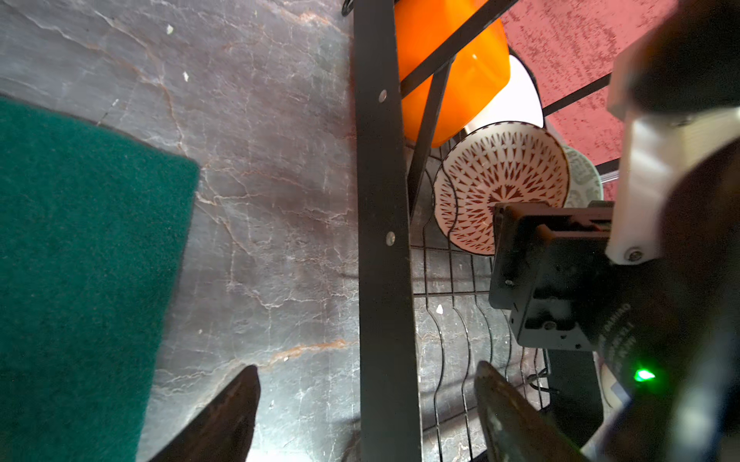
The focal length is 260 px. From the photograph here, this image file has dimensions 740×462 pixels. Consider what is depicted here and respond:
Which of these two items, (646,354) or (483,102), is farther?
(483,102)

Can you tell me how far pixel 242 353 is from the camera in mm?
151

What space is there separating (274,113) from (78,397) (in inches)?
6.97

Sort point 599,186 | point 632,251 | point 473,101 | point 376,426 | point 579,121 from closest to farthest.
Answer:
point 632,251 < point 376,426 < point 473,101 < point 599,186 < point 579,121

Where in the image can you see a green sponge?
(79,279)

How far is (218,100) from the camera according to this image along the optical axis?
6.74 inches

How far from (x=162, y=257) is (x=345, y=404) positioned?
143 millimetres

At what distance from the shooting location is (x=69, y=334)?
10.9 centimetres

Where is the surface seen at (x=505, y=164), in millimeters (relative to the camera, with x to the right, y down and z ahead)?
(137, -60, 257)

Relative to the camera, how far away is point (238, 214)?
0.541ft

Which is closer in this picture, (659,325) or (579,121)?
(659,325)

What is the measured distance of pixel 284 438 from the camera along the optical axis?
0.509ft

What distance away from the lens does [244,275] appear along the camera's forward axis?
160 millimetres

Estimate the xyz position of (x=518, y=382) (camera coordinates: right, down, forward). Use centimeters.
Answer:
(17.9, 16.9, 30.7)

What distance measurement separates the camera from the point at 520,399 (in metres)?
0.073

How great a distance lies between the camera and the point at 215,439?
6.8cm

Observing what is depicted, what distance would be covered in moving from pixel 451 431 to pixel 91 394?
252mm
